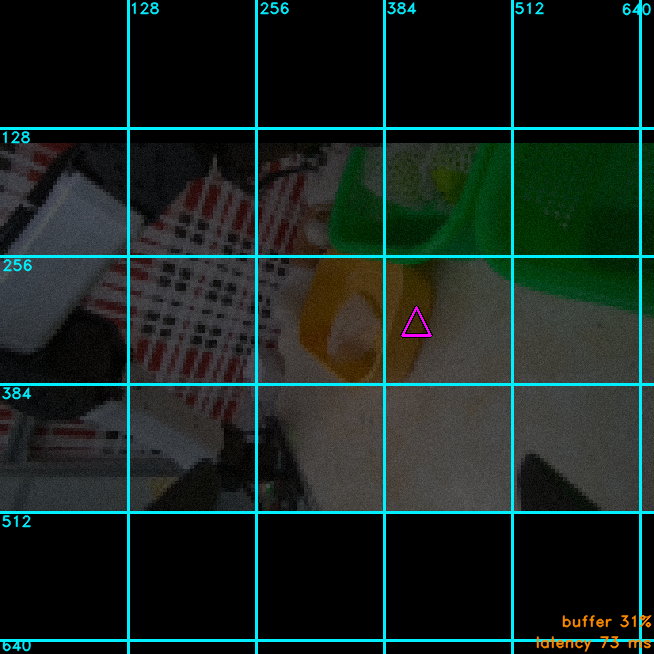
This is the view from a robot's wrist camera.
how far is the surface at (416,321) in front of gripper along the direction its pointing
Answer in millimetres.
251 millimetres
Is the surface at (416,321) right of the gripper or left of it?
right
